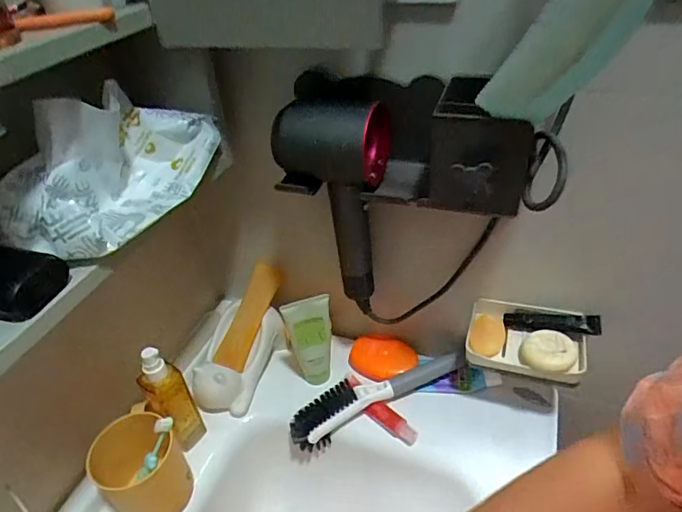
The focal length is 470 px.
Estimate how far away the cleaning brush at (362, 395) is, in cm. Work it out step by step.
Edges: (298, 446), (458, 352)
Actual span parallel to the image plane ≈ 24.1 cm
Span in the image = √((458 − 298)² + (446 − 352)²) = 186 px
Depth = focal length × actual span / span in the image = 470 × 24.1 / 186 = 60.9 cm
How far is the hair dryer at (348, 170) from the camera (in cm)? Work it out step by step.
Edges: (376, 101), (353, 299)
Actual span parallel to the image plane ≈ 21.8 cm
Span in the image = √((376 − 353)² + (299 − 101)²) = 199 px
Depth = focal length × actual span / span in the image = 470 × 21.8 / 199 = 51.5 cm
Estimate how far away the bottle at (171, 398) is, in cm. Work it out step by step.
Edges: (143, 348), (190, 449)
Actual span parallel to the image plane ≈ 12.9 cm
Span in the image = √((190 − 143)² + (449 − 348)²) = 111 px
Depth = focal length × actual span / span in the image = 470 × 12.9 / 111 = 54.6 cm
